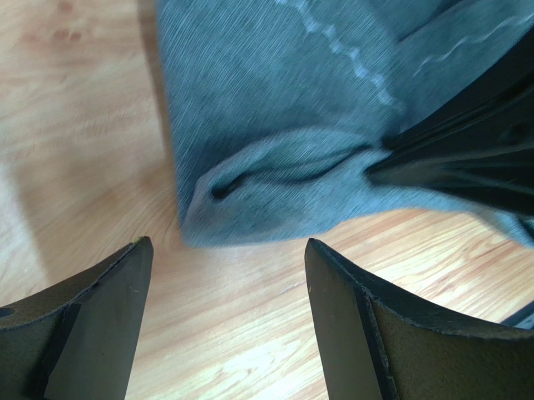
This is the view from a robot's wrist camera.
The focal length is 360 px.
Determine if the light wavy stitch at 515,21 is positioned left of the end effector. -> no
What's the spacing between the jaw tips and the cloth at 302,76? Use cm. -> 10.1
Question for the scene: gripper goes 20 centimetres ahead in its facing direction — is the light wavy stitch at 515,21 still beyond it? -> no
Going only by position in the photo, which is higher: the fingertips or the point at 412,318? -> the fingertips
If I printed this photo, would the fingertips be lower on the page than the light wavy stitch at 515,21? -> yes
